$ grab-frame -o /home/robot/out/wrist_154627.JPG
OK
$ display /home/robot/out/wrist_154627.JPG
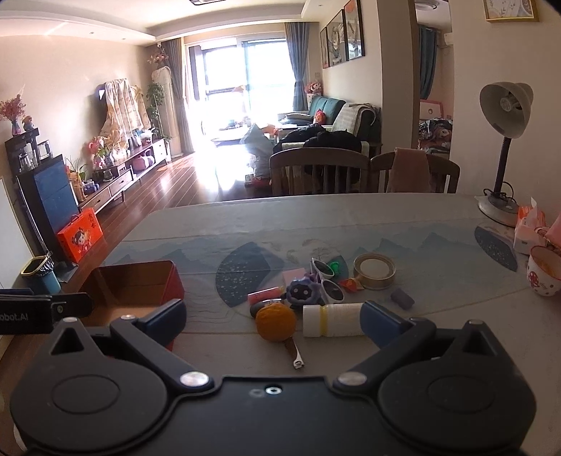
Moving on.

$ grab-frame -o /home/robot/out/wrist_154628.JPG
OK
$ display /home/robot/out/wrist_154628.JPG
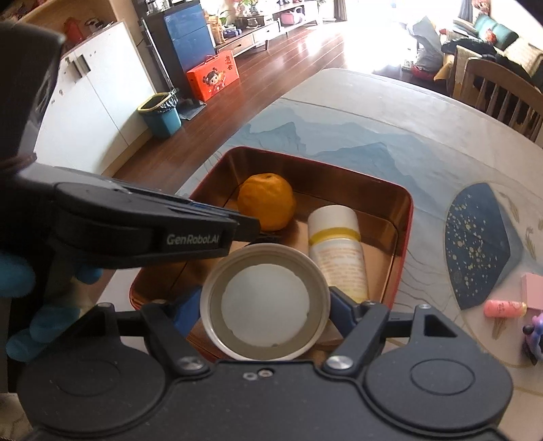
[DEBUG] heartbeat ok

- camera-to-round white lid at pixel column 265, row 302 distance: 125mm.
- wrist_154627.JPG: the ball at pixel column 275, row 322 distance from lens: 326mm.
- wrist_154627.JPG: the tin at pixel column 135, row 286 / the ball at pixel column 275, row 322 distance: 287mm.
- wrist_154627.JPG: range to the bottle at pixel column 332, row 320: 324mm.
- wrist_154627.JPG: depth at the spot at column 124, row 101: 3089mm.
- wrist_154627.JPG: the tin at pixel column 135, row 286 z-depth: 440mm.
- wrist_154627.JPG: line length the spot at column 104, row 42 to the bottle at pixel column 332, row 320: 4298mm.
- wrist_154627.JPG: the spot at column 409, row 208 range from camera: 675mm.
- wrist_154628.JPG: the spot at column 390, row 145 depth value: 304mm.
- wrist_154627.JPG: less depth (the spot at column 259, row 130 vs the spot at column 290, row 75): The spot at column 259, row 130.
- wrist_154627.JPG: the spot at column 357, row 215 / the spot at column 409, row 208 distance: 170mm.
